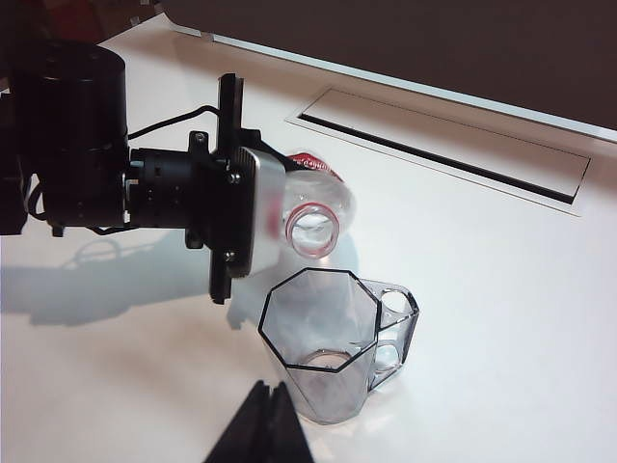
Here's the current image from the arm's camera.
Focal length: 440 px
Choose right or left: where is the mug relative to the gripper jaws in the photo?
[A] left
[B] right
[B]
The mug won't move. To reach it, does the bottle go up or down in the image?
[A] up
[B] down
[B]
